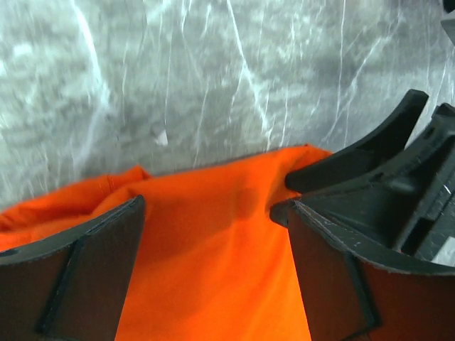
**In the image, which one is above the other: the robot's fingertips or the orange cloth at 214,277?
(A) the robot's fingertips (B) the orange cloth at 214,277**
(A) the robot's fingertips

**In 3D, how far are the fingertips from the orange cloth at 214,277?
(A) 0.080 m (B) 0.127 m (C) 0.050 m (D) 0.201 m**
(A) 0.080 m

